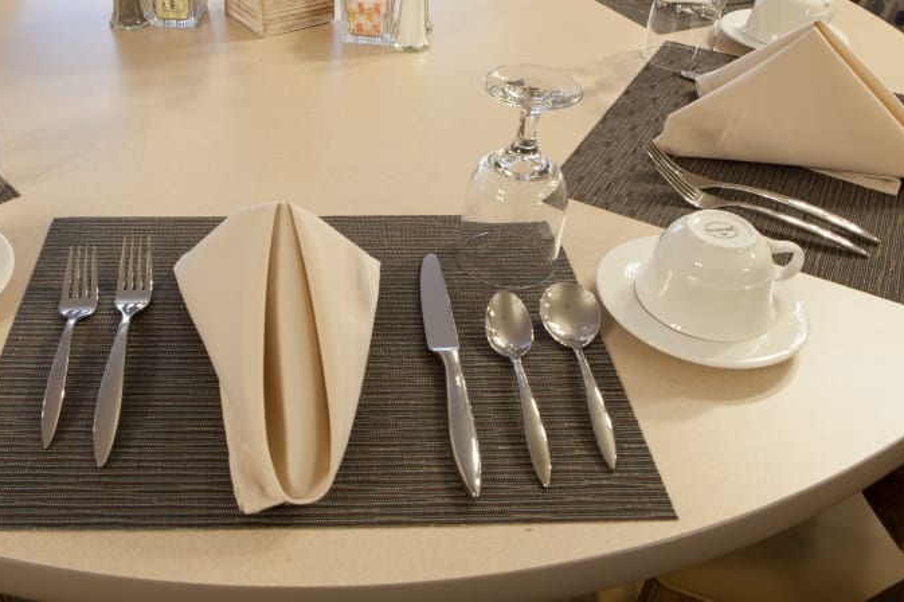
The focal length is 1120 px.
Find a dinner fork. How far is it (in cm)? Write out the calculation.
Pixel: (116, 364)
Edge pixels: (100, 466), (140, 235)
Size in the image = √((140 − 100)² + (466 − 235)²) = 234 px
Physical size ≈ 16.9 cm
Distance from the camera = focal length × physical size / size in the image = 1120 × 16.9 / 234 = 80.9 cm
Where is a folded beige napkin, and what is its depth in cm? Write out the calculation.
Pixel: (284, 344)
Edge pixels: (276, 202), (292, 503)
Size in the image = √((292 − 276)² + (503 − 202)²) = 301 px
Physical size ≈ 18.7 cm
Distance from the camera = focal length × physical size / size in the image = 1120 × 18.7 / 301 = 69.6 cm
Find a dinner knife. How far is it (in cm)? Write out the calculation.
Pixel: (453, 371)
Edge pixels: (426, 255), (474, 497)
Size in the image = √((474 − 426)² + (497 − 255)²) = 247 px
Physical size ≈ 16.7 cm
Distance from the camera = focal length × physical size / size in the image = 1120 × 16.7 / 247 = 75.7 cm
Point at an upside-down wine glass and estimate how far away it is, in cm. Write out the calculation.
Pixel: (517, 186)
Edge pixels: (501, 285), (536, 67)
Size in the image = √((536 − 501)² + (285 − 67)²) = 221 px
Physical size ≈ 16.6 cm
Distance from the camera = focal length × physical size / size in the image = 1120 × 16.6 / 221 = 84.1 cm
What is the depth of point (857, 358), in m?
0.758
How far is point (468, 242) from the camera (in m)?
0.872
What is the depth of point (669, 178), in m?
0.948
